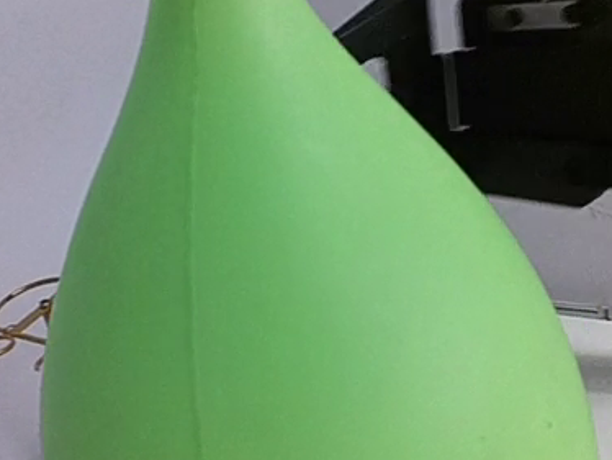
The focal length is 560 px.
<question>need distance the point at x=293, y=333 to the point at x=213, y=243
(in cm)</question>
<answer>1.2 cm</answer>
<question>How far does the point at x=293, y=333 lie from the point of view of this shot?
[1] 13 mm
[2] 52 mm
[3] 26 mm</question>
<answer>2</answer>
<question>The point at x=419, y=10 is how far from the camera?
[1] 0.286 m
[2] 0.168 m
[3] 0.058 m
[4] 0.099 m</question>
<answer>2</answer>
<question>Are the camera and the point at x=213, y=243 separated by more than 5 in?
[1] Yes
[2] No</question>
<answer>2</answer>
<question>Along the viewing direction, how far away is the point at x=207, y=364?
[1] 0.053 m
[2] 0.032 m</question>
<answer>1</answer>
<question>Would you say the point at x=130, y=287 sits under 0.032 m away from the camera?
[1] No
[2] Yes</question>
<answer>1</answer>
